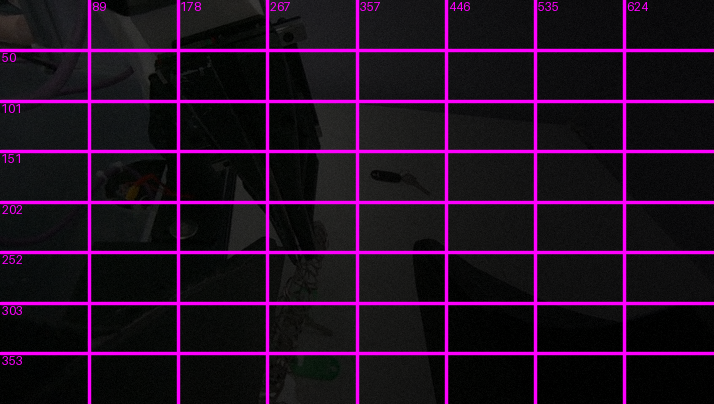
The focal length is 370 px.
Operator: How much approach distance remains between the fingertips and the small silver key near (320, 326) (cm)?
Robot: 6.0 centimeters
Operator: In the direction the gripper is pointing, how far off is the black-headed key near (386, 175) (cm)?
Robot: 31.3 centimeters
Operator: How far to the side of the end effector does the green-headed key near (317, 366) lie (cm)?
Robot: 3.2 centimeters to the left
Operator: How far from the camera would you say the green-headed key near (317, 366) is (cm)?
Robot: 34.4 centimeters
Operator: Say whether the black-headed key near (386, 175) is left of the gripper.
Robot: No
